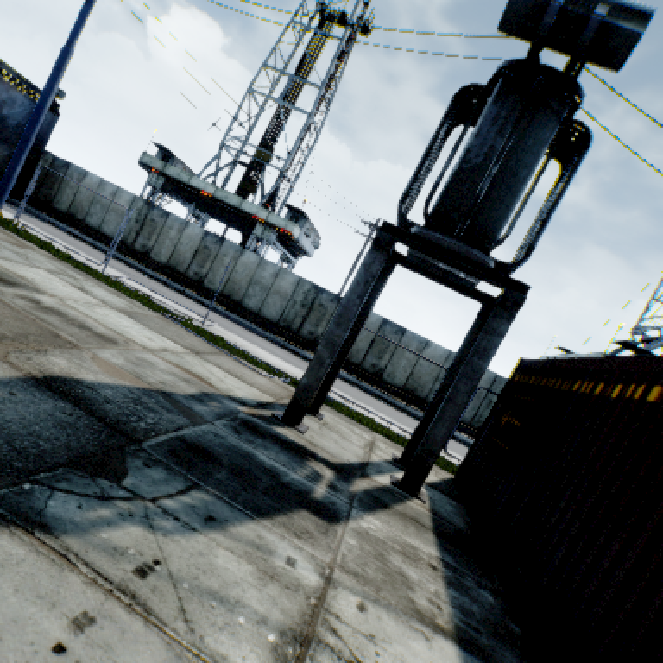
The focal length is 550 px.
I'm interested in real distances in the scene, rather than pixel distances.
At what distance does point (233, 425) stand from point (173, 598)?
425 centimetres

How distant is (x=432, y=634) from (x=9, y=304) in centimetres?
649

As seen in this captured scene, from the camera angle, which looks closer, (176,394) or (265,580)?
(265,580)

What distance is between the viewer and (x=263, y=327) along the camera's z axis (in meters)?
29.7

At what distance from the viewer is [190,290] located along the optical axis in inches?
1189

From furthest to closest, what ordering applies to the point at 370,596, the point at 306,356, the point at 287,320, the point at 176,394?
the point at 287,320 → the point at 306,356 → the point at 176,394 → the point at 370,596

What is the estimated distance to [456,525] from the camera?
830 centimetres

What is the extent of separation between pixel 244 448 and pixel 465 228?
473cm

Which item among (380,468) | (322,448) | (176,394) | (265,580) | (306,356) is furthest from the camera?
(306,356)

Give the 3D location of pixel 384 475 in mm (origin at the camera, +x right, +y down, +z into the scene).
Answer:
(805, 2344, 9063)

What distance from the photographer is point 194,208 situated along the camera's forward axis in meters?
46.6

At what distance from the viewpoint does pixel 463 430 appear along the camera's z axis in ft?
92.8

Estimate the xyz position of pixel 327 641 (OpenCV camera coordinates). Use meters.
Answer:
(-0.04, 1.92, 3.40)

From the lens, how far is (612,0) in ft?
25.8

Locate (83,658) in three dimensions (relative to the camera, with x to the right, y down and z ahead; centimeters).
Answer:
(-106, 140, 221)

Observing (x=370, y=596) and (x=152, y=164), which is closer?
(x=370, y=596)

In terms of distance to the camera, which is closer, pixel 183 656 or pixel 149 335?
pixel 183 656

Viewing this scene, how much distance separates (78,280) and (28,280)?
10.4 ft

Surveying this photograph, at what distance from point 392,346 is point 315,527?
24002 millimetres

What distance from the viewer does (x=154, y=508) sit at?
12.5 feet

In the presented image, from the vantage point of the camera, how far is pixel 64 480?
11.5 ft

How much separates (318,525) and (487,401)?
79.7ft

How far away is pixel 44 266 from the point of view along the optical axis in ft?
38.9
